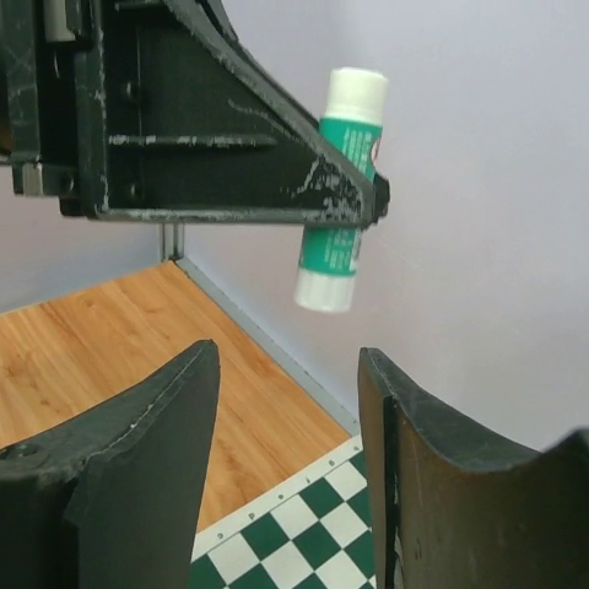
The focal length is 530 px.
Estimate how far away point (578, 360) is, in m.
0.42
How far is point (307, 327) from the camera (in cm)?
69.5
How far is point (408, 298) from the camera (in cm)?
54.4
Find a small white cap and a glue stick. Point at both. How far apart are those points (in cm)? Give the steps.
Small white cap: at (357, 86), depth ≈ 15.3 cm
Glue stick: at (350, 123), depth ≈ 15.5 cm
Offset in the image plane ≈ 1.0 cm
Depth offset = 15.5 − 15.3 = 0.2 cm
Straight-line distance = √(offset in the image plane² + depth offset²) = √(1.0² + 0.2²) = 1.0 cm
